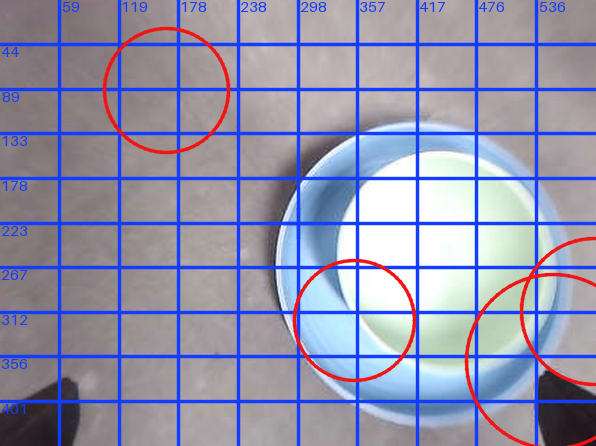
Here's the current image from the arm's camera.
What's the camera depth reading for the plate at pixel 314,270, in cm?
41.8 cm

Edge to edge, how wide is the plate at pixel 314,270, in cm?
20.3 cm

